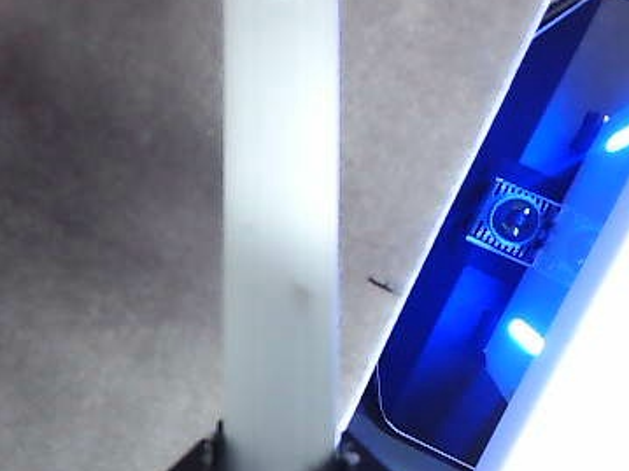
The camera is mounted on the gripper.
Which has the lower depth value, the point at (247, 246) or the point at (340, 126)?
(A) the point at (247, 246) (B) the point at (340, 126)
A
For this image, determine the depth of the point at (23, 338).
(A) 37.0 centimeters (B) 9.9 centimeters (C) 23.8 centimeters (D) 15.4 centimeters
C
From this vantage point, how far off is the point at (142, 342)?
(A) 33.5 centimeters (B) 23.9 centimeters
B
Say the depth of the point at (305, 380).
(A) 19.4 centimeters (B) 11.6 centimeters
B
Find which of the point at (298, 337) and the point at (461, 275) lies farther from the camera.
(A) the point at (461, 275) (B) the point at (298, 337)
A
